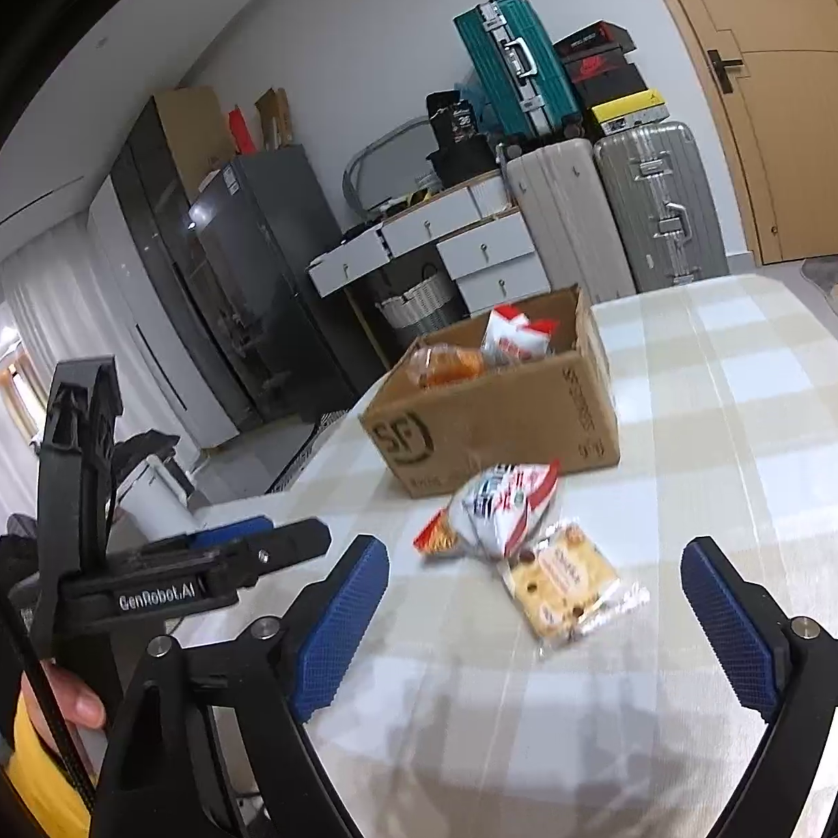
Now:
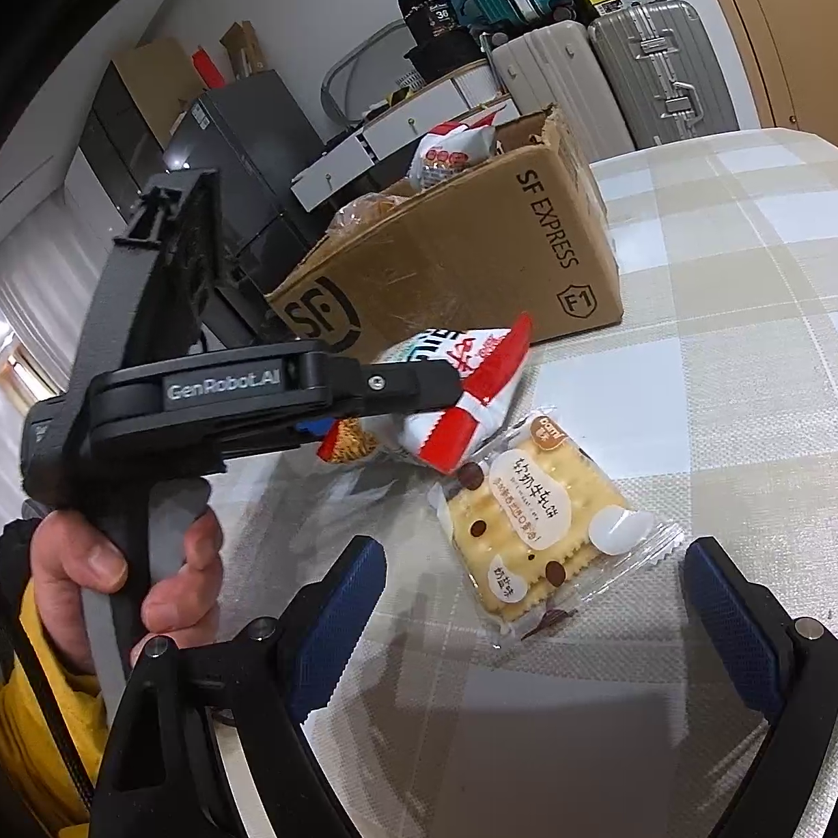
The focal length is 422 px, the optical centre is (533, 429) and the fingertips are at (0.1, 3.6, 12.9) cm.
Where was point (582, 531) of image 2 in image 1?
[594, 591]
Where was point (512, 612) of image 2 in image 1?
[550, 633]
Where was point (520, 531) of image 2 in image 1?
[558, 588]
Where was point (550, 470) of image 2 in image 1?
[576, 556]
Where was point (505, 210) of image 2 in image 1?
[551, 391]
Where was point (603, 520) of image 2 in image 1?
[606, 586]
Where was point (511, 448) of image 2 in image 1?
[552, 542]
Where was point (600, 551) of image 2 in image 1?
[604, 602]
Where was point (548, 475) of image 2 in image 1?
[575, 559]
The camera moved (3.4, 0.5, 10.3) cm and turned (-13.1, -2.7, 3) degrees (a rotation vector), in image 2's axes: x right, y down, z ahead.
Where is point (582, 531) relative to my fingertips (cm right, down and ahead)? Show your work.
In image 1: (594, 591)
Lens distortion: too large to triangulate
Depth: about 12.5 cm
Right of the camera = (x - centre x) * depth / focal length = (582 - 533) * 12.5 / 422 = 1.5 cm
Down from the camera = (y - centre y) * depth / focal length = (531 - 429) * 12.5 / 422 = 3.0 cm
From the fingertips = (right, down, depth) - fingertips = (1.5, 3.0, 12.5) - (0.1, 3.6, 12.9) = (1.4, -0.6, -0.4) cm
Between the fingers? yes
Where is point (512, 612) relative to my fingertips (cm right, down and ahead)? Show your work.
In image 1: (550, 633)
Lens distortion: too large to triangulate
Depth: about 12.0 cm
Right of the camera: about -0.6 cm
Down from the camera: about 5.6 cm
From the fingertips = (right, down, depth) - fingertips = (-0.6, 5.6, 12.0) - (0.1, 3.6, 12.9) = (-0.7, 2.0, -0.9) cm
Between the fingers? maybe
